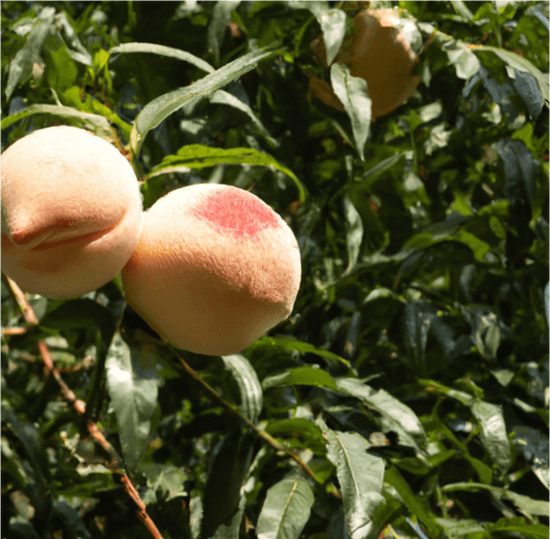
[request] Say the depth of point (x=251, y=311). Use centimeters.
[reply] 34.3 centimeters
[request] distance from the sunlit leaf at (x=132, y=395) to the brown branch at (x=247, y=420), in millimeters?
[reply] 65 millimeters
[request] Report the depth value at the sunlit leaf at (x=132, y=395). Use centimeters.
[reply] 34.8 centimeters
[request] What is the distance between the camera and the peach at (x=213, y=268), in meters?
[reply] 0.333 meters
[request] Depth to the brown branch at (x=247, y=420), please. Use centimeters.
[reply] 39.2 centimeters
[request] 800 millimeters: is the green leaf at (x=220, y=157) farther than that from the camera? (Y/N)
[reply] N
